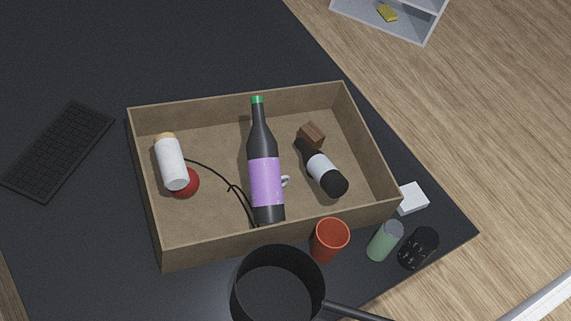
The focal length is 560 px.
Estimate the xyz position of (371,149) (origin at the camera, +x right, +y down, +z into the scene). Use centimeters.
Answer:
(22.8, -2.8, 148.6)

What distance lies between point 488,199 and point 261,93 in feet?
4.607

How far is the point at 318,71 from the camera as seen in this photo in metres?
1.757

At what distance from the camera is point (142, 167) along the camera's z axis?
128.3 cm

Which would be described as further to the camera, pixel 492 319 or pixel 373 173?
pixel 492 319

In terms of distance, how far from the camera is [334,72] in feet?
5.792

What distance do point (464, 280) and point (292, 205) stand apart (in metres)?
1.081

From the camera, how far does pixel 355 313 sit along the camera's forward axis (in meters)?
1.172

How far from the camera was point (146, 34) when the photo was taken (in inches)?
66.85

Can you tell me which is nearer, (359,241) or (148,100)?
(359,241)

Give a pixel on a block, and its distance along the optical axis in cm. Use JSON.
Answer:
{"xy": [311, 135], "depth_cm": 152.0}

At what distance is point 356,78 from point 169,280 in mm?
1736

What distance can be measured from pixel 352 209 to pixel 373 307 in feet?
2.785

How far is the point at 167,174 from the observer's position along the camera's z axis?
127.3 centimetres

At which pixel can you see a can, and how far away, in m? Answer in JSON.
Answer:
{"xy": [418, 248], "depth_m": 1.319}

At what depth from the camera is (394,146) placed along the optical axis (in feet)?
5.372

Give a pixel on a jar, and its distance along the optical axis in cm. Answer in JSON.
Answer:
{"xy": [171, 161], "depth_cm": 128.8}

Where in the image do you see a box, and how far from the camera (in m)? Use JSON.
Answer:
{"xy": [411, 199], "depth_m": 1.505}

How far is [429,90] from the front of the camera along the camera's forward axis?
109.96 inches

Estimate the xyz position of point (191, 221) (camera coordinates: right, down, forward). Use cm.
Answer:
(-22.9, 14.8, 135.9)

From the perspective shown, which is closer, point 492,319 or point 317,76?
point 317,76
